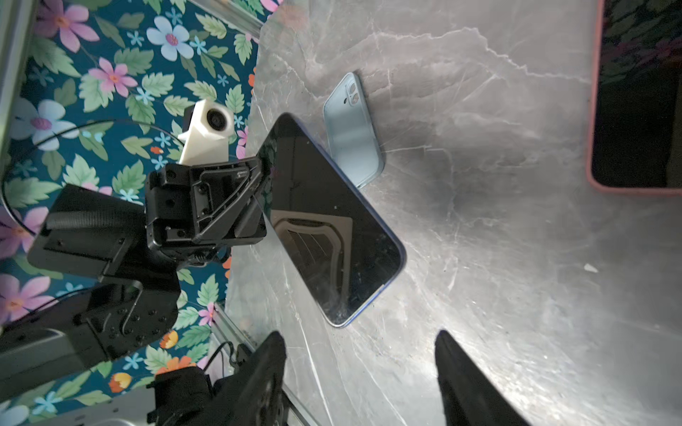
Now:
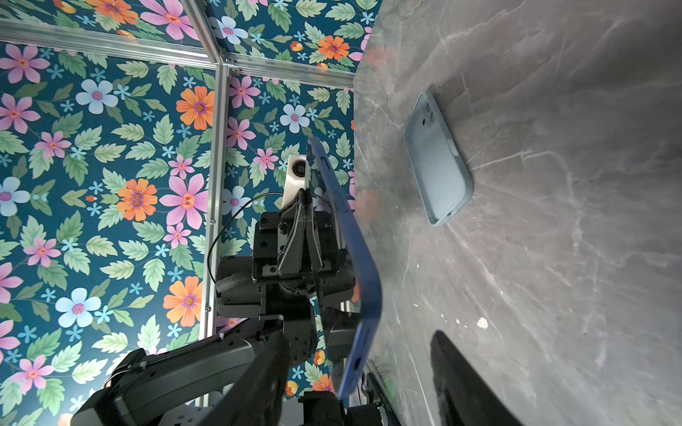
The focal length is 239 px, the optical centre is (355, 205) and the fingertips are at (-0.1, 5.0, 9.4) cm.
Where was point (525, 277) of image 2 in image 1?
[412, 236]
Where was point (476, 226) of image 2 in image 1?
[381, 198]
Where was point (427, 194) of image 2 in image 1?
[340, 166]
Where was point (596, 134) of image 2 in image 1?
[471, 143]
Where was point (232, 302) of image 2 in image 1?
[62, 248]
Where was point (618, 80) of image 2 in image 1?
[488, 112]
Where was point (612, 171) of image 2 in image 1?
[476, 168]
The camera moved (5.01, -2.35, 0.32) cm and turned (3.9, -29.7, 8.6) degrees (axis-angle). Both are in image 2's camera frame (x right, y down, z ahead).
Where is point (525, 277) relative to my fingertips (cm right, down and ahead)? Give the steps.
Same point in image 1: (412, 236)
Lens distortion: small
Without the rotation = (412, 236) rotated by (-3.9, 29.7, -8.6) degrees = (588, 243)
Parallax in x = 588 − 525 = 63 px
Pixels from centre = 588 − 355 = 233 px
Depth = (focal length × move right − pixels from centre × move ahead) ÷ parallax = (239 × 5.01 − 233 × 0.32) ÷ 63 = (1197.39 − 74.56) ÷ 63 = 1122.83 ÷ 63 = 17.8 cm
Right of the camera ≈ 12.6 cm
Down from the camera ≈ 5.0 cm
Offset = (right, down, depth) − fingertips = (12.6, 5.0, 17.8) − (-0.1, 5.0, 9.4) = (12.7, 0.0, 8.4) cm
Between the fingers? no
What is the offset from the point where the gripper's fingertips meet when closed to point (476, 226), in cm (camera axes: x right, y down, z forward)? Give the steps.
Same point in image 1: (381, 198)
Lens distortion: small
Without the rotation = (381, 198) rotated by (-3.9, 29.7, -8.6) degrees = (527, 199)
Parallax in x = 527 − 476 = 51 px
Pixels from centre = 527 − 355 = 172 px
Depth = (focal length × move right − pixels from centre × move ahead) ÷ parallax = (239 × 5.01 − 172 × 0.32) ÷ 51 = (1197.39 − 55.04) ÷ 51 = 1142.35 ÷ 51 = 22.4 cm
Right of the camera ≈ 11.3 cm
Down from the camera ≈ 1.8 cm
Offset = (right, down, depth) − fingertips = (11.3, 1.8, 22.4) − (-0.1, 5.0, 9.4) = (11.4, -3.2, 13.0) cm
Between the fingers? no
